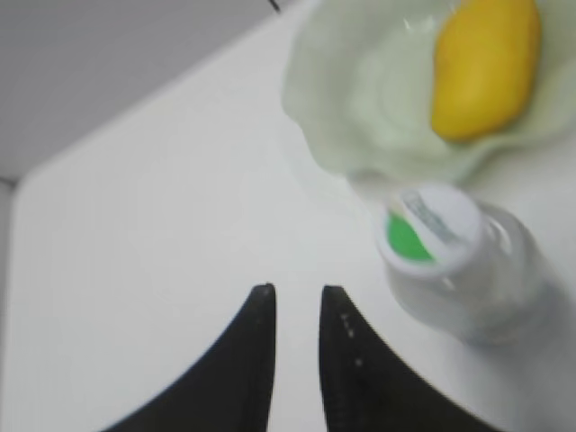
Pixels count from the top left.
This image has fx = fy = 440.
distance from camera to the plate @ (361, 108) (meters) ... 0.359
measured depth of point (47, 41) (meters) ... 0.415
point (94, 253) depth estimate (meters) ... 0.446
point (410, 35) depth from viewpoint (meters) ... 0.363
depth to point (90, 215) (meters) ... 0.470
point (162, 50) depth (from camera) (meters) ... 0.462
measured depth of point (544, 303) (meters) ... 0.260
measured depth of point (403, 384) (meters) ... 0.073
